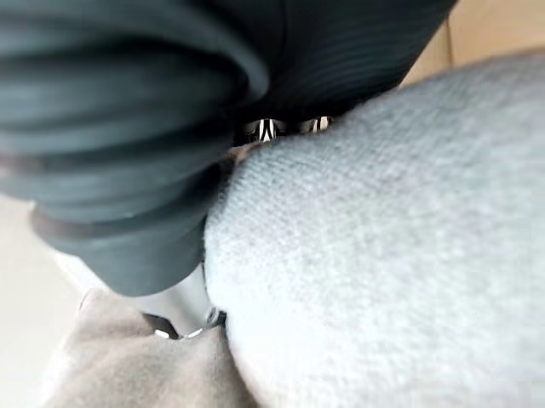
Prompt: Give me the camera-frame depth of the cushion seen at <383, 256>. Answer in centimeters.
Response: 5.3 cm.

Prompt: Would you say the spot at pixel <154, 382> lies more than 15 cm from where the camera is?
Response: No.

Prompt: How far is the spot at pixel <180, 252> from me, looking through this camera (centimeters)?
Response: 6.2 cm.

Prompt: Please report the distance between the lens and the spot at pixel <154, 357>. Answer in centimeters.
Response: 7.7 cm.

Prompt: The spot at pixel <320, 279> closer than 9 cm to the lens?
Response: Yes.

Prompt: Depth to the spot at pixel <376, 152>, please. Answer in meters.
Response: 0.055 m.

